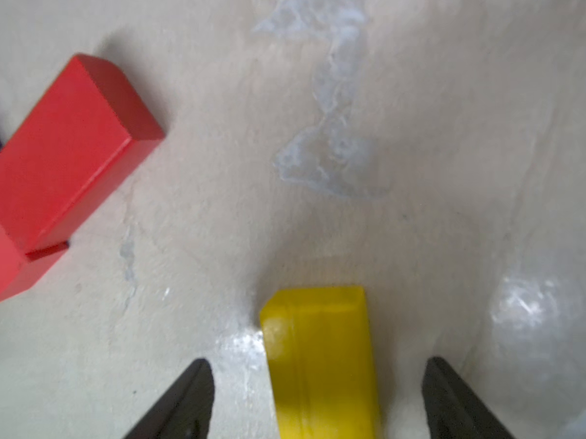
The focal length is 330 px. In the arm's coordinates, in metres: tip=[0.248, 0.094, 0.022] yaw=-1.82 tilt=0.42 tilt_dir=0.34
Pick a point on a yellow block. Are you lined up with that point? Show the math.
Yellow block: pixel (324, 386)
Where the gripper would land: (320, 382)
Error right in the image ≈ 0.002 m
Error up in the image ≈ 0.000 m
Image right, in the arm's axes = (cos(yaw), sin(yaw)) = (cos(-1.82), sin(-1.82)) = (-0.247, -0.969)
Image up, in the arm's axes = (-sin(yaw), cos(yaw)) = (0.969, -0.247)
Move = error right × image right + error up × image up = 0.002 × (-0.247, -0.969) + 0.000 × (0.969, -0.247) = (0.000, -0.002) m
New position = tip + move = (0.248, 0.094) + (0.000, -0.002) = (0.248, 0.092) m
Length of the move = √(0.000² + (-0.002)²) = 0.002 m
Lined up (within 0.02 m)? 0.002 < 0.02, so yes
